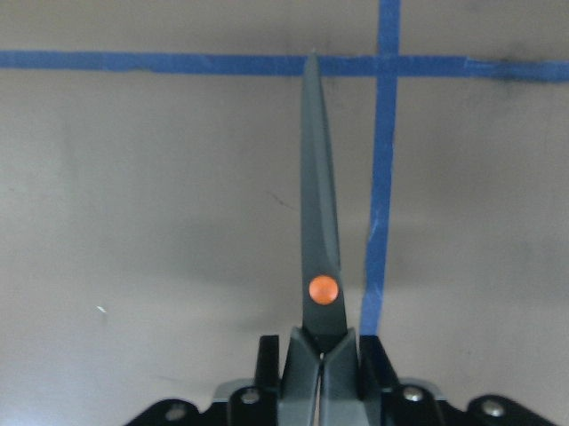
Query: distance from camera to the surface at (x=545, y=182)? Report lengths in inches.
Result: 8.0 inches.
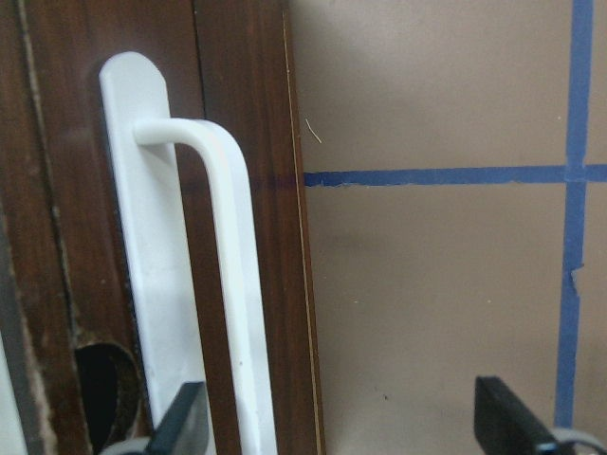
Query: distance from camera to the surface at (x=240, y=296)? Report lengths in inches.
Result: 5.3 inches.
